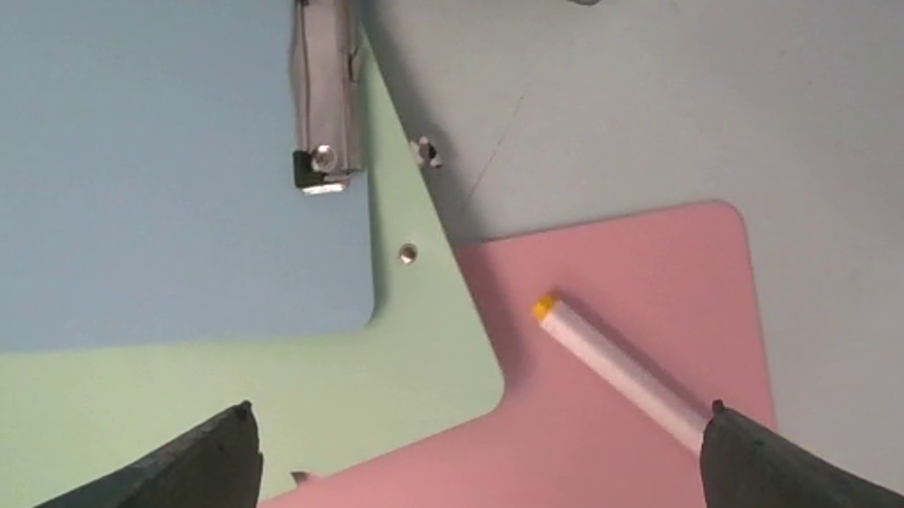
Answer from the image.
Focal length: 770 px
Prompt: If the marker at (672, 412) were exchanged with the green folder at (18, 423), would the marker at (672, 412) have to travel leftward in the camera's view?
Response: yes

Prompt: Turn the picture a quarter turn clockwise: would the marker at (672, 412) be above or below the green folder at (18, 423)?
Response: below

